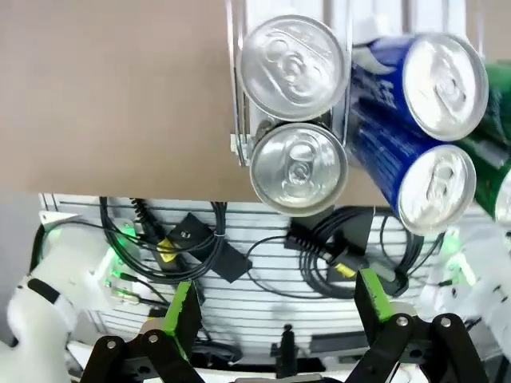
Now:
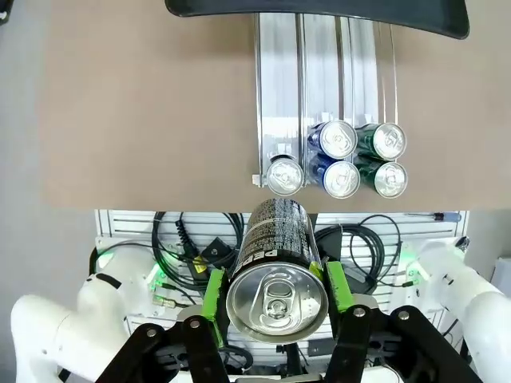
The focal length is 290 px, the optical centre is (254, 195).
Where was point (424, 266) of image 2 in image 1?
[470, 264]
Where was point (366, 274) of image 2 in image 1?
[395, 266]
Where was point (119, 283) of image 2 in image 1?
[56, 294]
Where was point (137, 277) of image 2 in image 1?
[82, 274]
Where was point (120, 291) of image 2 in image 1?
[59, 305]
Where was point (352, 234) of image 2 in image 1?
[386, 216]
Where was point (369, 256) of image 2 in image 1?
[403, 243]
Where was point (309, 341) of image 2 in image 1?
[312, 337]
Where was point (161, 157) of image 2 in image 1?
[75, 109]
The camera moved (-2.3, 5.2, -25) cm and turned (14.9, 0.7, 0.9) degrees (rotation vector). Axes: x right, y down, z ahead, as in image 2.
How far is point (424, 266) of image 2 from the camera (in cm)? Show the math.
In image 1: (470, 264)
Lens distortion: too large to triangulate
Depth by eye ≈ 64.8 cm
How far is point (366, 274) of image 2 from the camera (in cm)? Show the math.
In image 1: (395, 266)
Lens distortion: too large to triangulate
Depth by eye ≈ 70.9 cm
